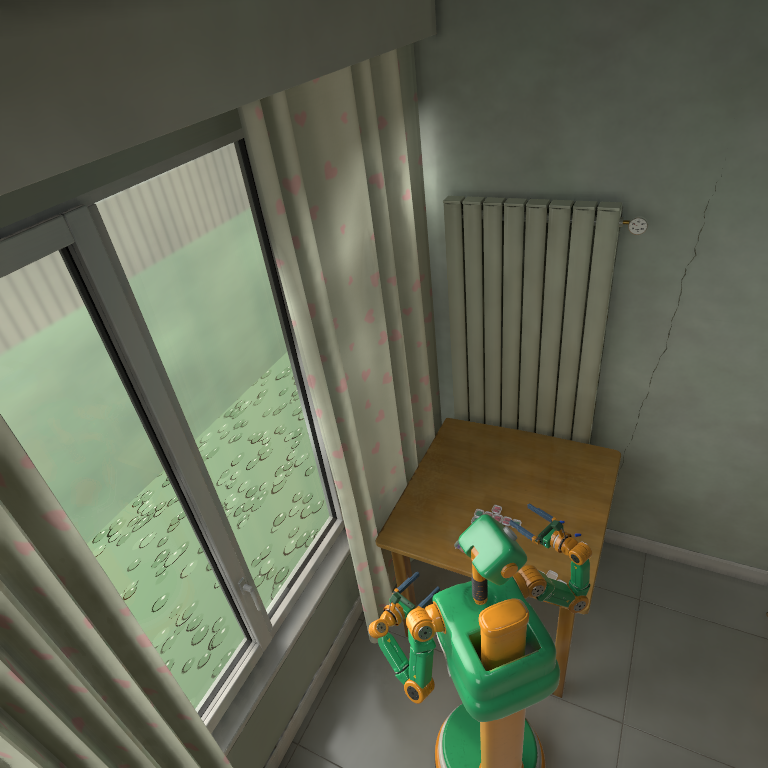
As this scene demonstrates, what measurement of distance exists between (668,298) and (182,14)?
1.85 meters

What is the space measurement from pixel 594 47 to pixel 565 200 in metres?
0.48

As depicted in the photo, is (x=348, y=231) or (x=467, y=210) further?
(x=467, y=210)

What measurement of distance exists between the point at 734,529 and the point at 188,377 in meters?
3.34

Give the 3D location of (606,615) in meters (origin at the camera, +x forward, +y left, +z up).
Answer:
(2.671, -1.058, -1.101)

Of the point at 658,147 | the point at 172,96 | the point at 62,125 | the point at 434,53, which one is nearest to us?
the point at 62,125

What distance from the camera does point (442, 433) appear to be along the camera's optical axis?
2.72m

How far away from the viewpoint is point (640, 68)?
1.75 m

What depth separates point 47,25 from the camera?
2.633 ft

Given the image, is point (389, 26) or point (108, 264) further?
point (389, 26)

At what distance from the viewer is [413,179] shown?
7.198ft

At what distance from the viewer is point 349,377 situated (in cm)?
201.3

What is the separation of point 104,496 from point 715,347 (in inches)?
132.51

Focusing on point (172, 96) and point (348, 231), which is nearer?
point (172, 96)

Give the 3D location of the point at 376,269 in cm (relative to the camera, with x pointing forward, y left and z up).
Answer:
(193.7, 2.6, 39.5)

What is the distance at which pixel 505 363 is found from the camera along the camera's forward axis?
8.225ft

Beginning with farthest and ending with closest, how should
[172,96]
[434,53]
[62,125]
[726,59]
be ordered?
[434,53] > [726,59] > [172,96] > [62,125]

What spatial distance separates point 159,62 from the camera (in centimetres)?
97.8

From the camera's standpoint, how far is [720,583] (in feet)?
8.97

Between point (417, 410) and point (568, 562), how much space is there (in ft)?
3.03

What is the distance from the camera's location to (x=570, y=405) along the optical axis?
2487mm

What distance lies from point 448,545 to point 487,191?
54.71 inches

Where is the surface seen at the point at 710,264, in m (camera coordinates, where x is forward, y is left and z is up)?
(1.991, -1.158, 0.424)
